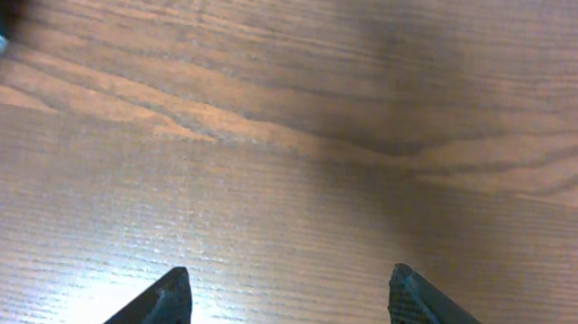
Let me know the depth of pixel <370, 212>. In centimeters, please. Its depth is about 25.0 centimeters.
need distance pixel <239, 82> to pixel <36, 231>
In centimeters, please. Around 15.9 centimeters.
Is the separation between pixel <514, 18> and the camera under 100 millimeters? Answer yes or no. No
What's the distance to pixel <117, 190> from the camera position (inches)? Maybe 9.2 inches.
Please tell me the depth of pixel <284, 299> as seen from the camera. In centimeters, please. 23.4 centimeters or so.
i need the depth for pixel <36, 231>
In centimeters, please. I'd say 22.5 centimeters.
